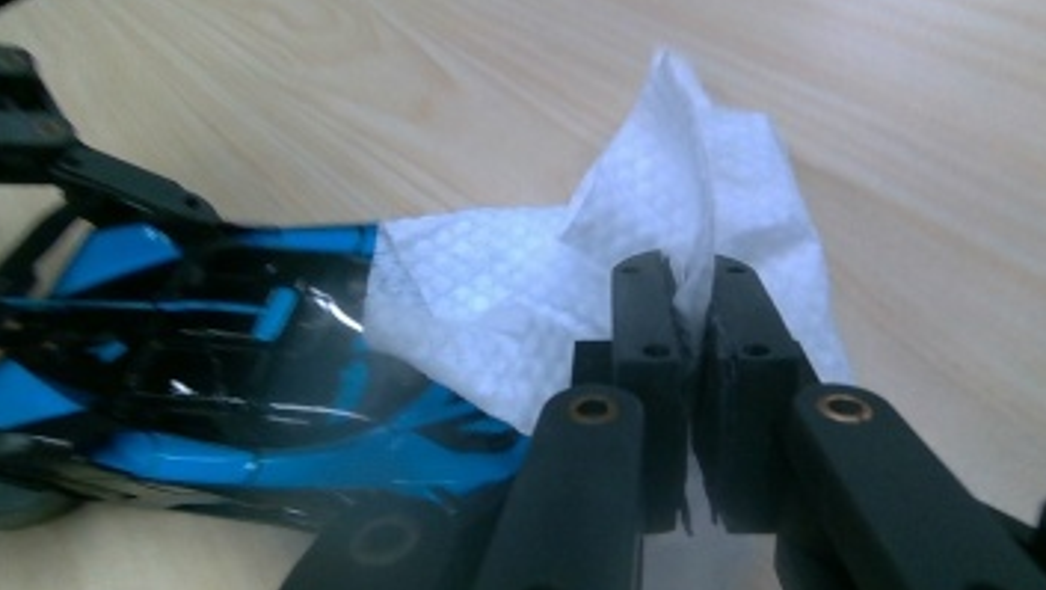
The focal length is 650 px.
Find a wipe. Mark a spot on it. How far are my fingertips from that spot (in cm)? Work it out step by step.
Where the fingertips would meet: at (672, 306), depth ≈ 11.2 cm
Wipe: at (490, 277), depth ≈ 10.3 cm
Ahead = object depth − fingertip depth = 10.3 − 11.2 = -0.9 cm
Right of the fingertips ≈ -3.0 cm
Down from the fingertips ≈ -0.5 cm
Straight-line distance = √(ahead² + right² + down²) = √((-0.9)² + (-3.0)² + (-0.5)²) = 3.2 cm
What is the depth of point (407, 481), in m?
0.097
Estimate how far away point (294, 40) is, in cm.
25.8
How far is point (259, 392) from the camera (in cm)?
12.0
